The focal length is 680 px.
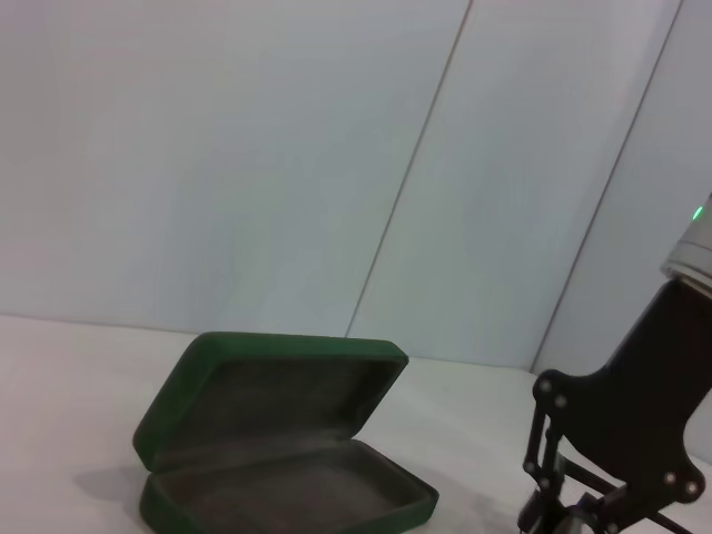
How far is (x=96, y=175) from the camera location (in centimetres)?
45.2

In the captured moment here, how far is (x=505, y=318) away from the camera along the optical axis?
0.856m

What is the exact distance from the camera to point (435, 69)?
2.048 feet

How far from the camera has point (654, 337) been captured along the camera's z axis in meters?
0.300

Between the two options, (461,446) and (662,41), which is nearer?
(461,446)

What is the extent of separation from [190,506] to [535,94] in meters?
0.603

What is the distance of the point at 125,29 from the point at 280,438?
0.275m

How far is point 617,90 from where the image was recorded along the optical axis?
0.844 metres

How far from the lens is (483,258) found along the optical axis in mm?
779

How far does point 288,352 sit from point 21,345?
0.657ft

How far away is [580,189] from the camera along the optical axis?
866 millimetres

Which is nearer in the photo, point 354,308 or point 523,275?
point 354,308

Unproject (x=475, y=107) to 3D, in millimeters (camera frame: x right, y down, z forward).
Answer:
(127, -163, 680)

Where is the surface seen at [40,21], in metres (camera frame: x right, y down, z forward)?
(-0.181, -0.146, 0.402)

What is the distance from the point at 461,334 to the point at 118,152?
47.5cm

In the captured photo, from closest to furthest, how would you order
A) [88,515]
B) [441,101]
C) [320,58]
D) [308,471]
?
[88,515] → [308,471] → [320,58] → [441,101]

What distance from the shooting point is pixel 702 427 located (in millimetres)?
793
